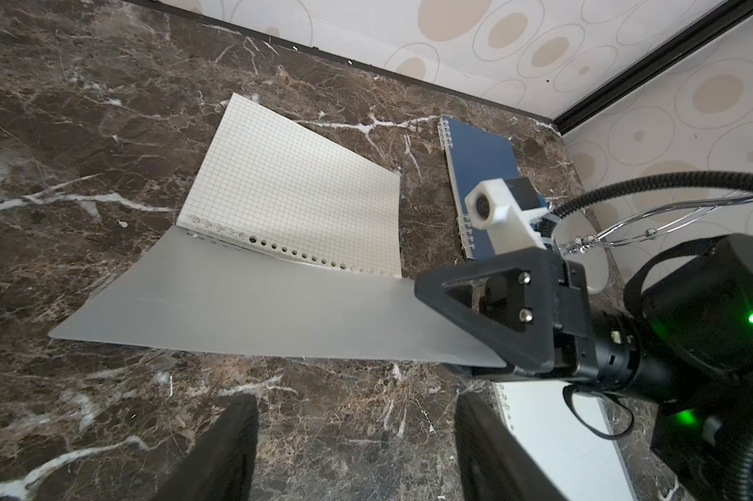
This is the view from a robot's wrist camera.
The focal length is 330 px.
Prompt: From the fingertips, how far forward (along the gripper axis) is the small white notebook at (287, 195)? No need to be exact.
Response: 24 centimeters in the pointing direction.

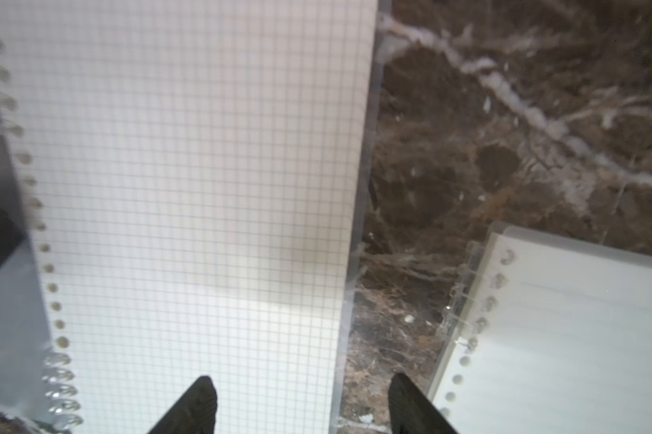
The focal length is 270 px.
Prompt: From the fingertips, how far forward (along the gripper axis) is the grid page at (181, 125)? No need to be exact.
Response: 6 centimeters in the pointing direction.

